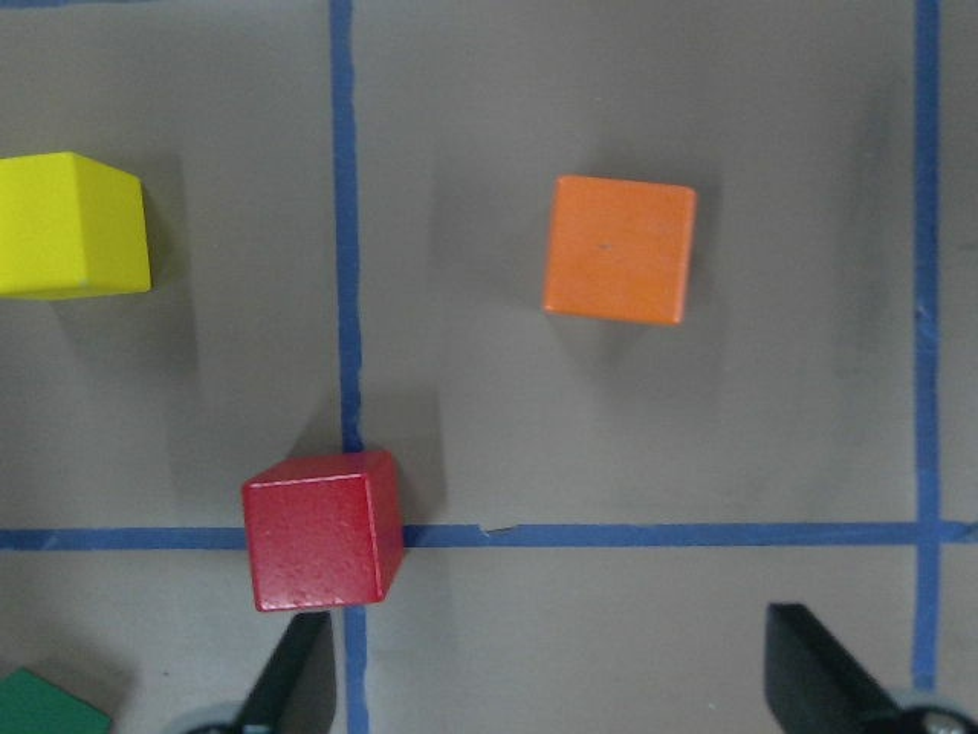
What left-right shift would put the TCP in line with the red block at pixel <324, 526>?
left 0.074 meters
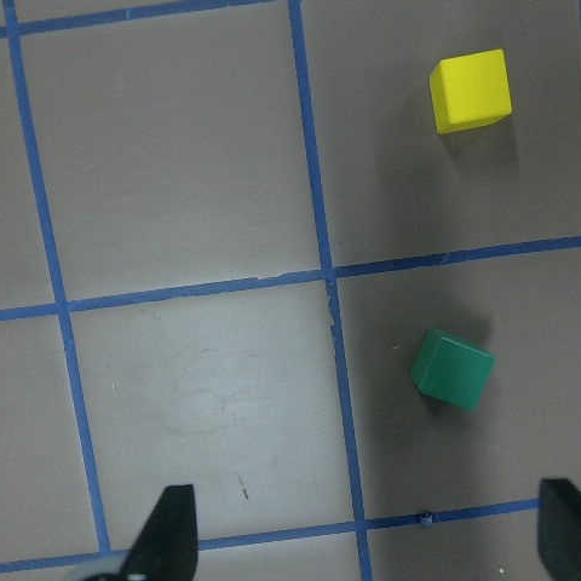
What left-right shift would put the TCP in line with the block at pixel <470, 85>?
right 0.101 meters
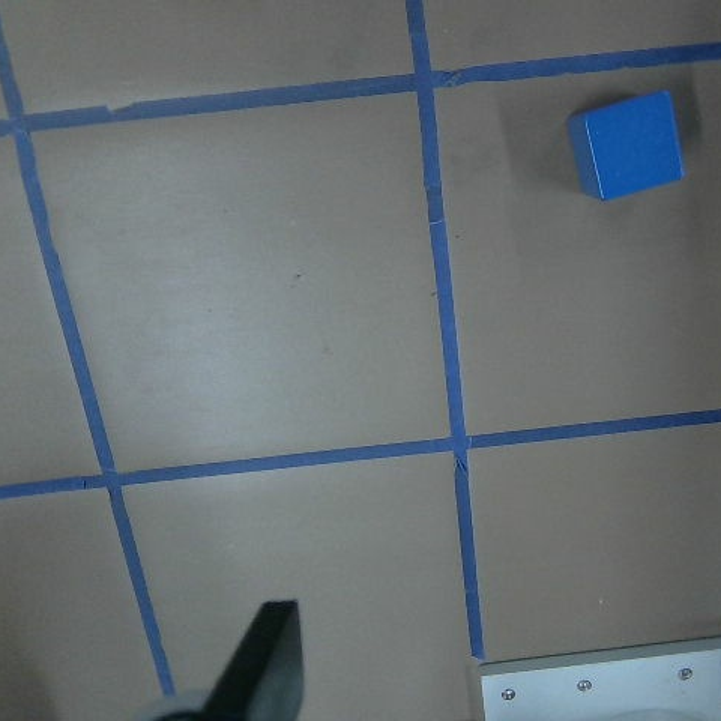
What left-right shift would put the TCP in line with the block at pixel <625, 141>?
right 0.081 meters
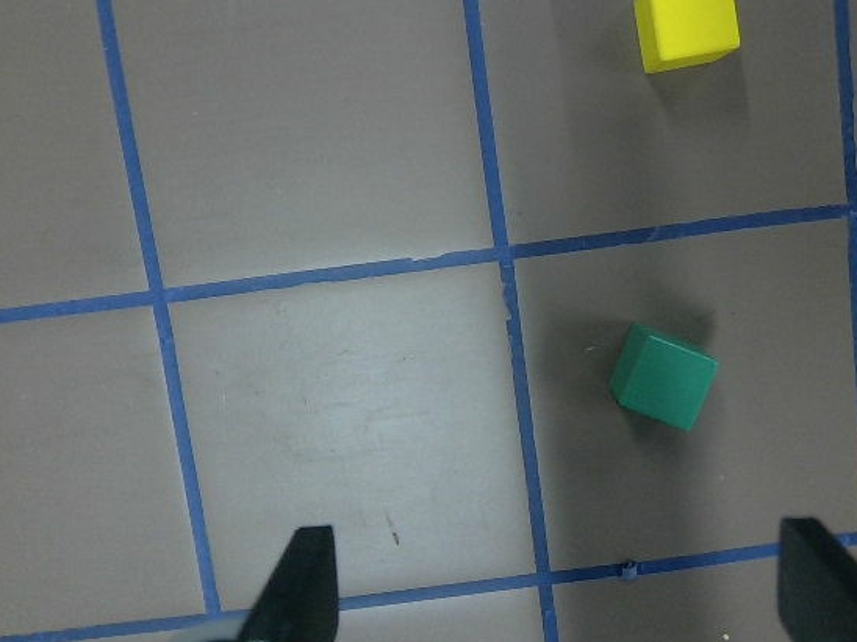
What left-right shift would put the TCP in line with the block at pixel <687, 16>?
right 0.099 meters
